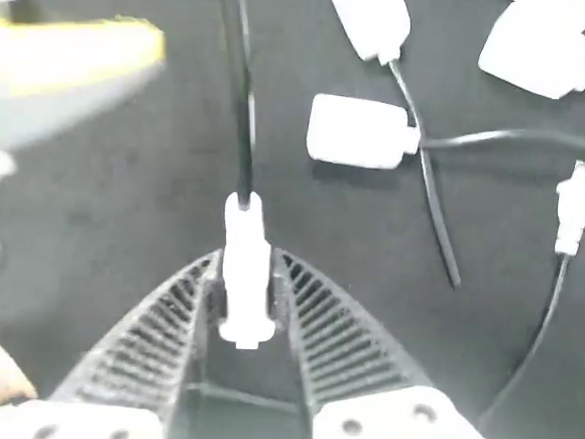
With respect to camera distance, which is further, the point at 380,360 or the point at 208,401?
the point at 208,401

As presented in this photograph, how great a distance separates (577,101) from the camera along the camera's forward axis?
261 mm

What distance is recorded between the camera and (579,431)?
9.15 inches

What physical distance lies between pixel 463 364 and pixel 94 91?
21.2 centimetres

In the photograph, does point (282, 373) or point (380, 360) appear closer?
point (380, 360)

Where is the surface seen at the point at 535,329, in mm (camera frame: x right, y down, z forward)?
(124, 56, 241)

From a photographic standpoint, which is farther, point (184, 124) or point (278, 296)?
point (184, 124)

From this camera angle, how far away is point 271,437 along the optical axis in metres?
0.236

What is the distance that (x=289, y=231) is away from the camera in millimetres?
253

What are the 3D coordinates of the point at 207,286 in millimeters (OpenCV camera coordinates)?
(-21, 16, 114)

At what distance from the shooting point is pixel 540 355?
239mm

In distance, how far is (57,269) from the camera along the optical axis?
253 mm

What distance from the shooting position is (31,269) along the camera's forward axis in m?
0.253

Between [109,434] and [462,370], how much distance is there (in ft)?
0.680

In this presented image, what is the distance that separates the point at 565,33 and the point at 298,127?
15.1cm

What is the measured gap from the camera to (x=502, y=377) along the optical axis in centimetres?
23.8

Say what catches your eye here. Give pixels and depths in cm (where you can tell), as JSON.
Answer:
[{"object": "black cord", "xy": [245, 121]}, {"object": "two-prong plug", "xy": [245, 234], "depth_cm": 13.5}]

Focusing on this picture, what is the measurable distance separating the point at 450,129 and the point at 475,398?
5.59 inches
